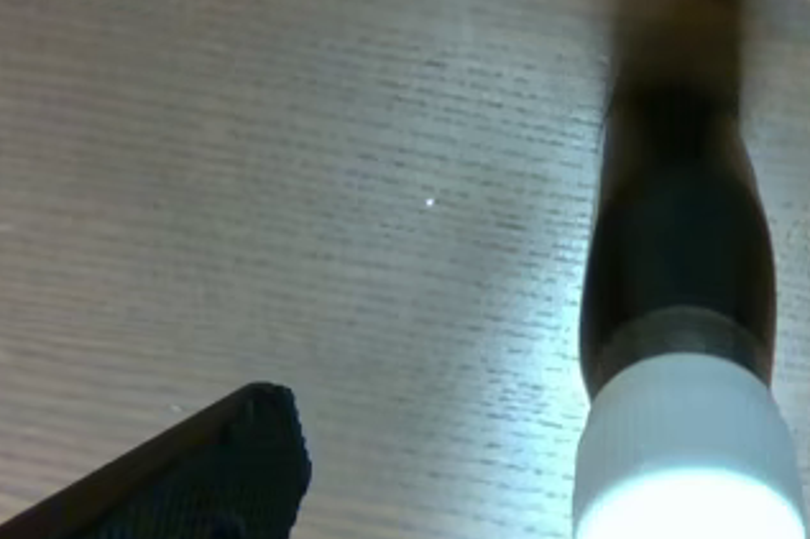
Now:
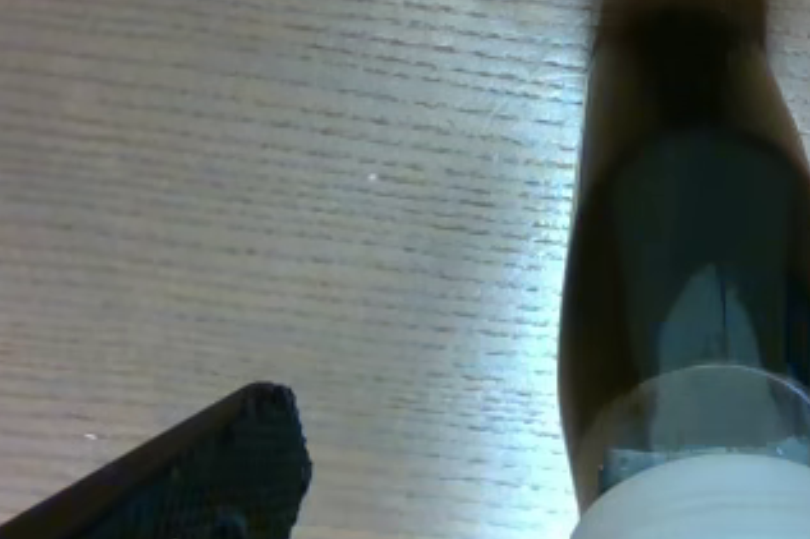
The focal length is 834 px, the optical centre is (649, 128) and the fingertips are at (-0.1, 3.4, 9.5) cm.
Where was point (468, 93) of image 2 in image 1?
[510, 139]
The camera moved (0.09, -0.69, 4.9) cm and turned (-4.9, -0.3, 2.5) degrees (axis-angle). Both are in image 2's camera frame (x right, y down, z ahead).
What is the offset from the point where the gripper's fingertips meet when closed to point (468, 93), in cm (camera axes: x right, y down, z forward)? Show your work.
Match in image 1: (510, 139)
Lens distortion: small
Corrected for the turn = (510, 139) rotated by (4.9, 0.3, -2.5) degrees = (513, 74)
Shift in x = 513 − 468 = 45 px
Pixels from centre = 513 − 649 = -136 px
Depth = (focal length × move right − pixels from centre × move ahead) / shift = (834 × 0.09 − (-136) × 4.9) / 45 = (75.06 − (-666.4)) / 45 = 741.46 / 45 = 16.5 cm
Right of the camera = (x − centre x) × depth / focal length = (468 − 649) × 16.5 / 834 = -3.6 cm
Down from the camera = (y − centre y) × depth / focal length = (93 − 128) × 16.5 / 834 = -0.7 cm
From the fingertips = (right, down, depth) − fingertips = (-3.6, -0.7, 16.5) − (-0.1, 3.4, 9.5) = (-3.5, -4.1, 7.0) cm
Is that point where the fingertips would close? no
